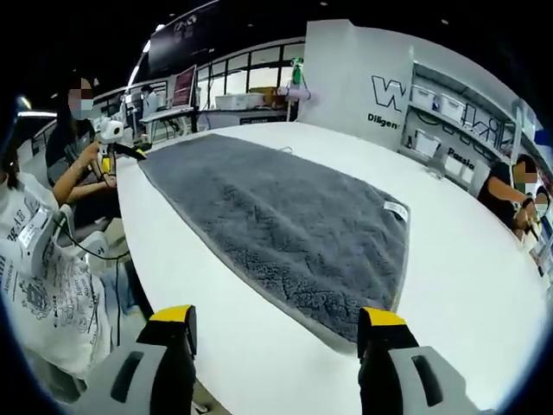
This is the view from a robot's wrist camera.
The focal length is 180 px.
Q: What's the depth to the spot at <327, 70>? No need to be exact. Tell me briefly.
A: 1.9 m, roughly.
Q: The spot at <317, 347> or the spot at <413, 122>, which one's closer? Tell me briefly.
A: The spot at <317, 347>, I think.
Q: Work out whether the spot at <255, 108> or the spot at <295, 229> is the more distant one. Tell me briefly.
A: The spot at <255, 108>.
